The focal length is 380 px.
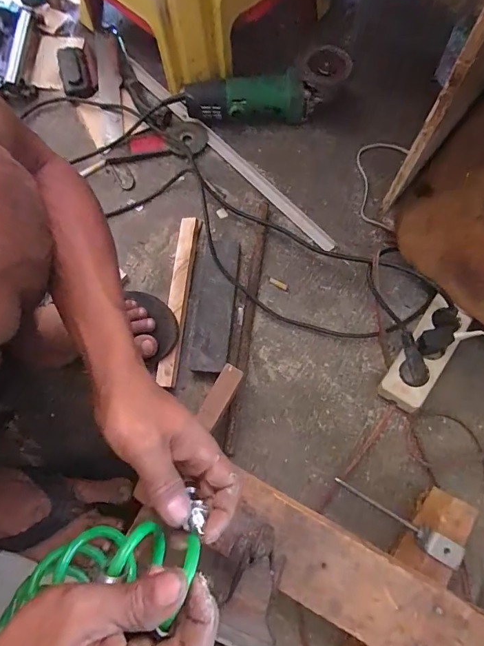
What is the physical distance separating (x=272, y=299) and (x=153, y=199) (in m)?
0.261

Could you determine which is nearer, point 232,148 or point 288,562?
point 288,562

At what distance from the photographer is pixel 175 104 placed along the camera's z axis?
0.654 m

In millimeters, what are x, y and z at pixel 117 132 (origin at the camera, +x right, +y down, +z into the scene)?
(-214, -329, 665)

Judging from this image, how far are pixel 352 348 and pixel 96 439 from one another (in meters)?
0.398

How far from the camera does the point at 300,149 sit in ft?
2.130

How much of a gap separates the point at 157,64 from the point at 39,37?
8.58 inches

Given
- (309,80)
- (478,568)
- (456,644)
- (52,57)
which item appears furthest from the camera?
(52,57)

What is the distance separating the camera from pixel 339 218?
2.026 ft

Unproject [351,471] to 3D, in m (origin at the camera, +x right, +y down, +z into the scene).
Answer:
(0.148, 0.200, 0.515)

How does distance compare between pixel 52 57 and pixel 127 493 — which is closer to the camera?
pixel 127 493

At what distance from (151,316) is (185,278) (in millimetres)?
79

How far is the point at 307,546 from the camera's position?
396 mm

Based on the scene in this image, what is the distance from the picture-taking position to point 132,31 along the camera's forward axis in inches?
28.97

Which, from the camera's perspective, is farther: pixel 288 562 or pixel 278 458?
pixel 278 458

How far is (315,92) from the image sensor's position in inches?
23.80

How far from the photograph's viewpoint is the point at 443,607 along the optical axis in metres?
0.375

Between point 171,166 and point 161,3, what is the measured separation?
21.8 cm

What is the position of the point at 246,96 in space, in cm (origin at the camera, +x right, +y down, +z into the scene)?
(0.8, -36.2, 61.3)

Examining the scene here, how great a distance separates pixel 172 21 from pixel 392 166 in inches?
15.87

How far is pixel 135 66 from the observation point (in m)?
0.698

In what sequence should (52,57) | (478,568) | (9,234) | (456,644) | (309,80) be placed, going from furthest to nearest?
(52,57), (309,80), (478,568), (456,644), (9,234)

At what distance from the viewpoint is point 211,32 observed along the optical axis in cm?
56.7
